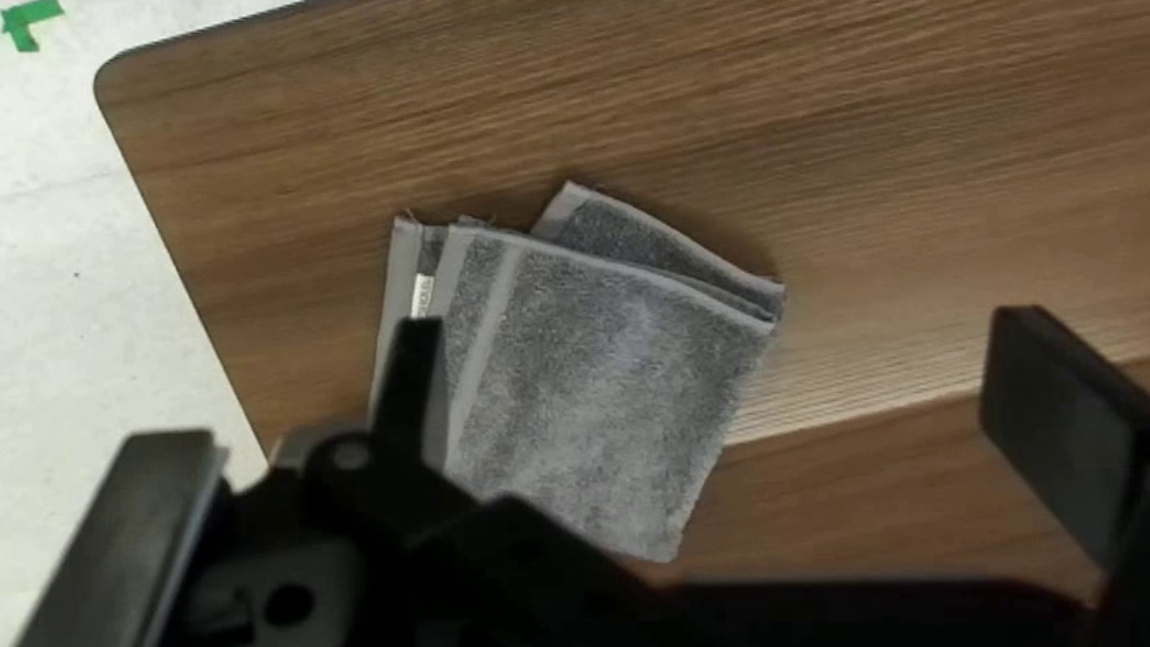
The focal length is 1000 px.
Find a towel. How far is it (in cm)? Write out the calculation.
Position in the image: (606, 374)
Endpoints: (389, 275), (729, 431)
Size in the image = sqrt((729 - 389)**2 + (431 - 275)**2) = 374 px
Real size ~ 19.3 cm
Depth = focal length * real size / size in the image = 1000 * 19.3 / 374 = 51.6 cm
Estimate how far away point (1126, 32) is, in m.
0.447
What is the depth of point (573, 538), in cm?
9.2
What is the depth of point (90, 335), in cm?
131.1
